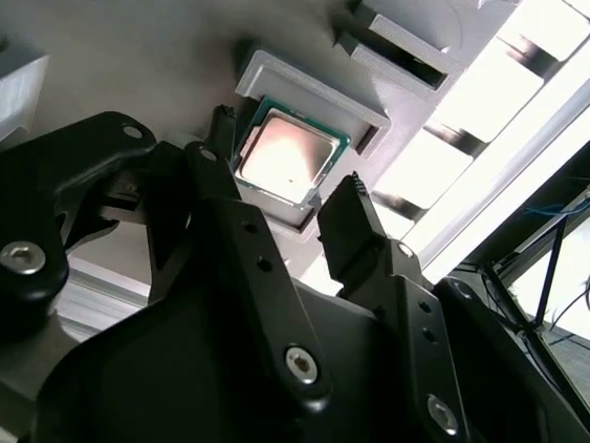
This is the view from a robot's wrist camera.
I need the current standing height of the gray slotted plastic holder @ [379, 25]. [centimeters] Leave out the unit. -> 3.0
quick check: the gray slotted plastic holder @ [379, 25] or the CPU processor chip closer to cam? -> gray slotted plastic holder
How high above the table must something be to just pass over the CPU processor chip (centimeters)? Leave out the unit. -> 1.8
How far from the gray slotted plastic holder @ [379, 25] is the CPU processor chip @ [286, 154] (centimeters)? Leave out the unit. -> 5.6
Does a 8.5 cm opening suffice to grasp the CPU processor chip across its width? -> yes
